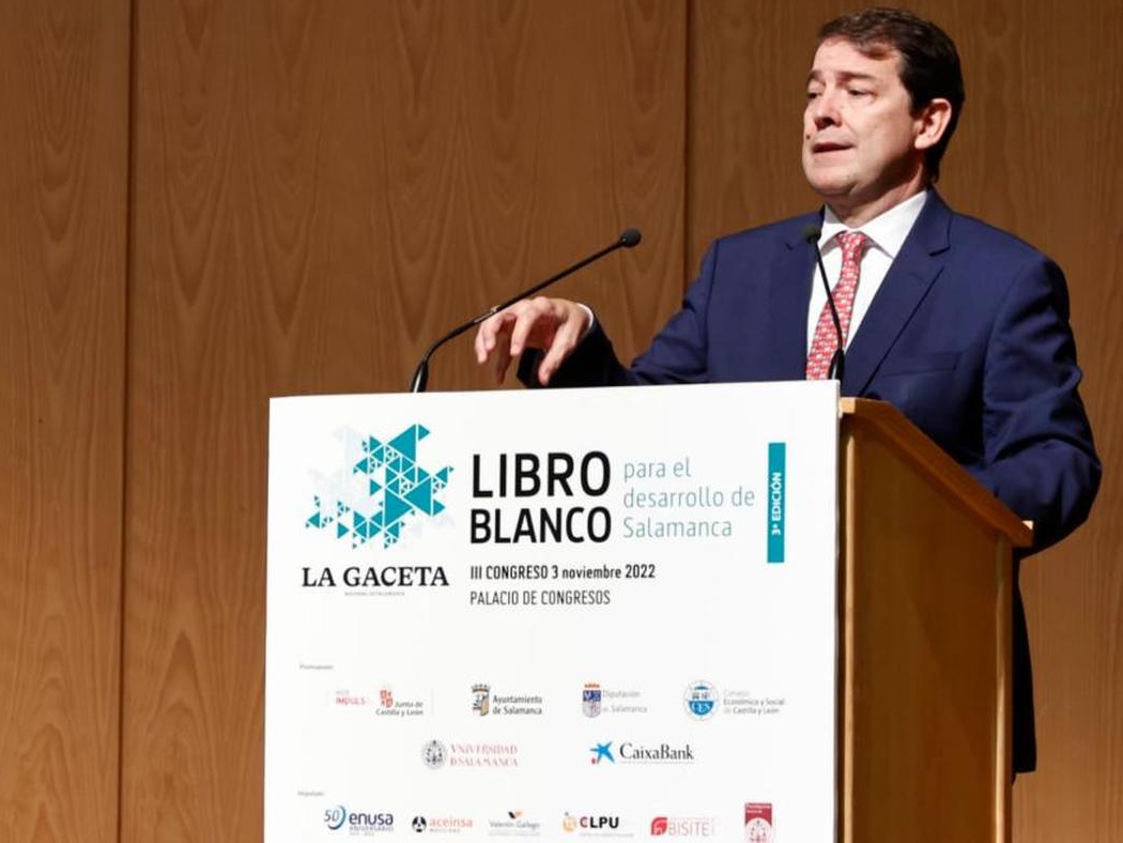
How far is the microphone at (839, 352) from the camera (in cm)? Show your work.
Edges: (814, 225), (839, 382)
Actual size parallel to the image plane ≈ 18.5 cm
Size in pixels = √((839 - 814)² + (382 - 225)²) = 159 px
Focal length ≈ 4060 px
Distance = focal length × actual size / size in pixels = 4060 × 18.5 / 159 = 472.4 cm
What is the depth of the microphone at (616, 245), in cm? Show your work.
Edges: (410, 381), (634, 227)
Actual size parallel to the image plane ≈ 30.5 cm
Size in pixels = √((634 - 410)² + (381 - 227)²) = 272 px
Distance = focal length × actual size / size in pixels = 4060 × 30.5 / 272 = 455.3 cm
